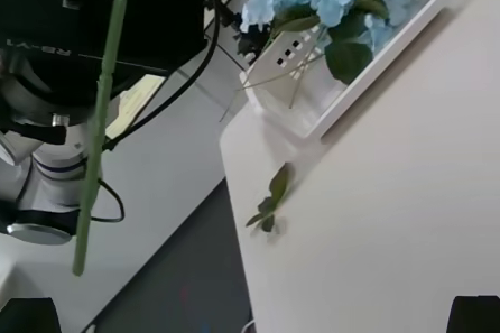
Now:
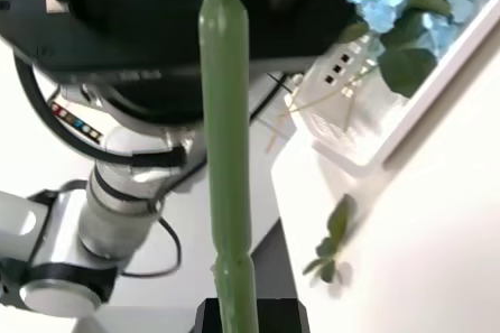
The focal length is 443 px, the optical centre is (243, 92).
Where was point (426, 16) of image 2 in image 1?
[368, 16]
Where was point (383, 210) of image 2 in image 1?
[317, 175]
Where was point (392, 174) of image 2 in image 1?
[329, 147]
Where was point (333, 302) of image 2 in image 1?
[270, 248]
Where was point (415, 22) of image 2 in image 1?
[358, 21]
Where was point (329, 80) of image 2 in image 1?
[280, 62]
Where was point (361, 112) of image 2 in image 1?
[306, 93]
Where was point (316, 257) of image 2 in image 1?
[258, 212]
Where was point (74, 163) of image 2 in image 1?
hidden
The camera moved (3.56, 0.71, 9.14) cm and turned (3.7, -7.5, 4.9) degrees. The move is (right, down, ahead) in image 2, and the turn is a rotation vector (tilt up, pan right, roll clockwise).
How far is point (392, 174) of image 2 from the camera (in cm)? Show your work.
In image 1: (329, 147)
Lens distortion: small
Corrected for the turn = (329, 147) rotated by (-3.7, 7.5, -4.9) degrees = (398, 168)
Disparity in x = 398 - 392 = 6 px, too small to triangulate
Depth ≈ 60.8 cm
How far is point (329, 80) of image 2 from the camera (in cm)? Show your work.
In image 1: (280, 62)
Lens distortion: small
Corrected for the turn = (280, 62) rotated by (-3.7, 7.5, -4.9) degrees = (338, 85)
Disparity in x = 338 - 329 = 9 px, too small to triangulate
Depth ≈ 85.3 cm
